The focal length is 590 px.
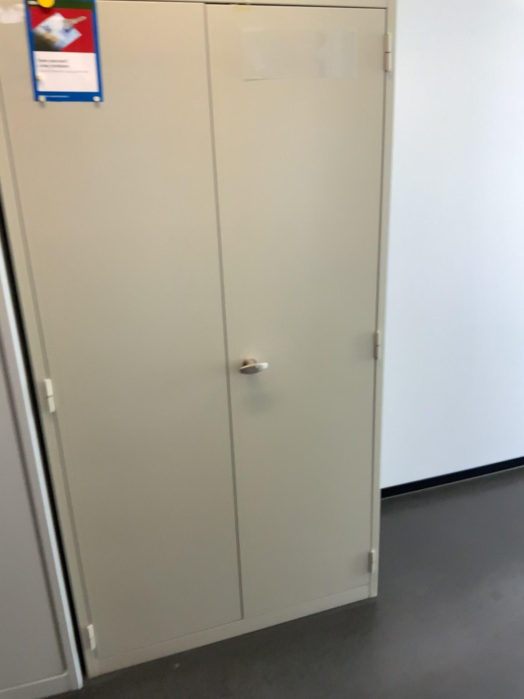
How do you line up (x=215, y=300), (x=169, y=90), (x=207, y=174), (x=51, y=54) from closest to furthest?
(x=51, y=54) < (x=169, y=90) < (x=207, y=174) < (x=215, y=300)

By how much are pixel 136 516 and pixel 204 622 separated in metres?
0.49

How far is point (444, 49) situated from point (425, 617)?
1985mm

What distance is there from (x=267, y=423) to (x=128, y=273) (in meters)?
0.61

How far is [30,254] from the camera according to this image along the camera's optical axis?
1.40 metres

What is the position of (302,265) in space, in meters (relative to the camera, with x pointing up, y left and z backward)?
(0.21, -0.12, -1.63)

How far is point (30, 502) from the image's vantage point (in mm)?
1561

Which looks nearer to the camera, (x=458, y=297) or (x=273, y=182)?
(x=273, y=182)

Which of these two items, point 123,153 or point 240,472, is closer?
point 123,153

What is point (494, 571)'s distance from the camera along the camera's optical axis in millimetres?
2180

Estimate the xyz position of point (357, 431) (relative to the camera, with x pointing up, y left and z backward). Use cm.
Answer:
(-28, -31, -186)

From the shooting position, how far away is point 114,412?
159cm

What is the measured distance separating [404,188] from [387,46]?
71 centimetres

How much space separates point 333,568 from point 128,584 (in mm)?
691

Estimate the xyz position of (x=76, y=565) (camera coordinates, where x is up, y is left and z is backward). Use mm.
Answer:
(-646, 534, -1696)

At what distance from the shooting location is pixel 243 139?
147 centimetres

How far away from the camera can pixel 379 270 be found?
170 centimetres

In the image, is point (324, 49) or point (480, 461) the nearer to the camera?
point (324, 49)

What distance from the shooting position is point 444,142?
221cm

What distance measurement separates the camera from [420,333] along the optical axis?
2.44 metres

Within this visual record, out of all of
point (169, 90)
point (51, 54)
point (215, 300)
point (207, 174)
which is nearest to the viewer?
point (51, 54)

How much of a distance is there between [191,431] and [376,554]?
1.01 metres

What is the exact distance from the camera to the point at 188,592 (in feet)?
6.10
